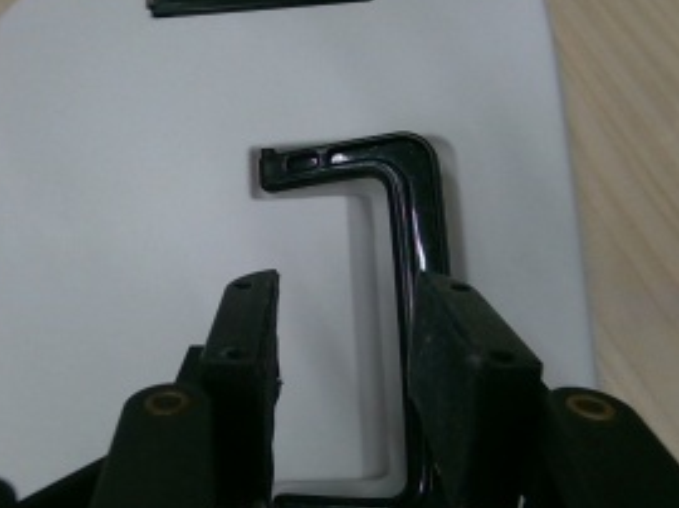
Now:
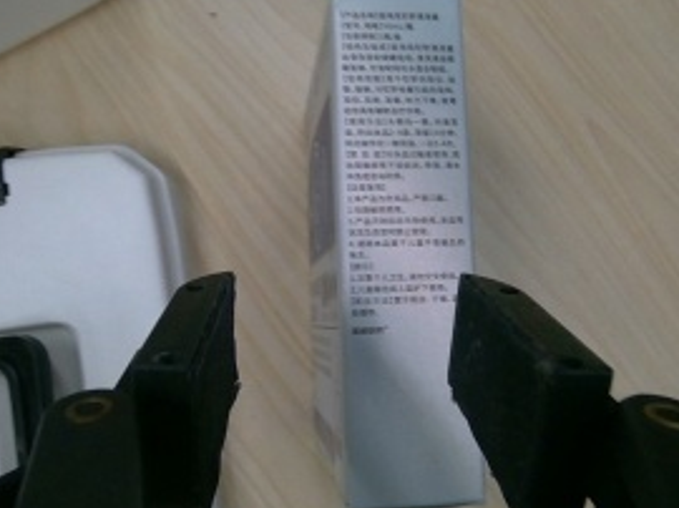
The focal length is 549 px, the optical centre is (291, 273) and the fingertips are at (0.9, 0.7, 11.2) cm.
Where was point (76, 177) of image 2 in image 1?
out of view
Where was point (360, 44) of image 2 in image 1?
out of view
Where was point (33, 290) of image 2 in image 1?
[403, 95]
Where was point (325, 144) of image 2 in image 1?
out of view
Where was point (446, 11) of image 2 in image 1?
out of view
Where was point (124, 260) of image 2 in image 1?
[512, 65]
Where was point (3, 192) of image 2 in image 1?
out of view
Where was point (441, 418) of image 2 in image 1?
out of view
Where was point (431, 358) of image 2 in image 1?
out of view
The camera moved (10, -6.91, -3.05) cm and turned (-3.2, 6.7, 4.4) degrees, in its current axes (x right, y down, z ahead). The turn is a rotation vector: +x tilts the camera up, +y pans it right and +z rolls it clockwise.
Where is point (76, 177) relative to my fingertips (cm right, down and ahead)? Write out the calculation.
Match in image 1: out of view, so can't triangulate
Depth: about 19.5 cm
Right of the camera = (x - centre x) * depth / focal length = (76 - 291) * 19.5 / 549 = -7.6 cm
Down from the camera = (y - centre y) * depth / focal length = (177 - 273) * 19.5 / 549 = -3.4 cm
From the fingertips = (right, down, depth) - fingertips = (-7.6, -3.4, 19.5) - (0.9, 0.7, 11.2) = (-8.5, -4.1, 8.3) cm
Between the fingers? no
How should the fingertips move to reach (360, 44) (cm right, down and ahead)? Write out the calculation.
Match in image 1: out of view, so can't triangulate
Depth: about 14.3 cm
Right of the camera = (x - centre x) * depth / focal length = (360 - 291) * 14.3 / 549 = 1.8 cm
Down from the camera = (y - centre y) * depth / focal length = (44 - 273) * 14.3 / 549 = -6.0 cm
From the fingertips = (right, down, depth) - fingertips = (1.8, -6.0, 14.3) - (0.9, 0.7, 11.2) = (0.9, -6.7, 3.1) cm
Between the fingers? no
